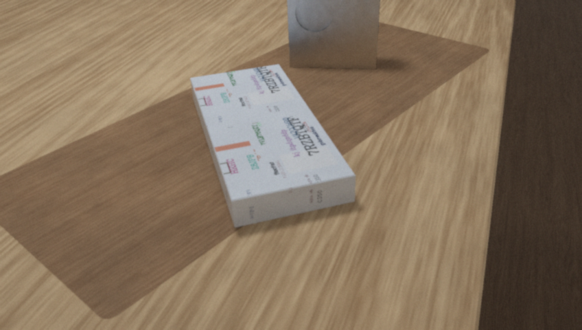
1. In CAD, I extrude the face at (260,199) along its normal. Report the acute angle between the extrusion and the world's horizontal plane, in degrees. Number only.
1
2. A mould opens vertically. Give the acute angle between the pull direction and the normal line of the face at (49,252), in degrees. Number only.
0
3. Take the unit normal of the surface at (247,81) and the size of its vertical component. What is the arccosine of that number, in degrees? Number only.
0
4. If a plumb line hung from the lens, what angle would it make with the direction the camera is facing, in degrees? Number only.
56
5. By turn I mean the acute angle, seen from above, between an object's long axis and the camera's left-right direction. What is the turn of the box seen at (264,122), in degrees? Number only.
74
